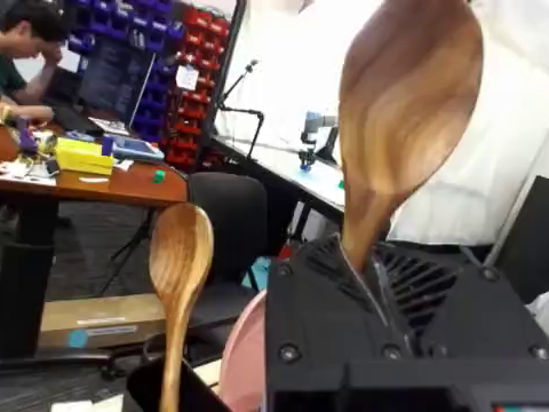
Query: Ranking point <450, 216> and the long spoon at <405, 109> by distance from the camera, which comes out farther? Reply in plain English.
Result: Of the pair point <450, 216> and the long spoon at <405, 109>, the one farther out is point <450, 216>.
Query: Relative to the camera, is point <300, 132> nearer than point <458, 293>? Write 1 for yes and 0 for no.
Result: 0
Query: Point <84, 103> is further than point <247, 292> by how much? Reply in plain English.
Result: The distance from the camera to point <84, 103> exceeds that to point <247, 292> by 62 centimeters.
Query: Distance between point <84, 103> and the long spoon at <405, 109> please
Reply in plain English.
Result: Measured point to point, point <84, 103> and the long spoon at <405, 109> are 240 centimeters apart.
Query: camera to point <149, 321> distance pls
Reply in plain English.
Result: Point <149, 321> appears at a camera distance of 179 centimeters.
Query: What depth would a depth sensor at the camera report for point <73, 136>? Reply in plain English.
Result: Looking through the camera, point <73, 136> is about 162 centimeters away.
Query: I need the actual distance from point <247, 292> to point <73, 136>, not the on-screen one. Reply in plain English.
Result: Between point <247, 292> and point <73, 136>, the distance is 92 centimeters.
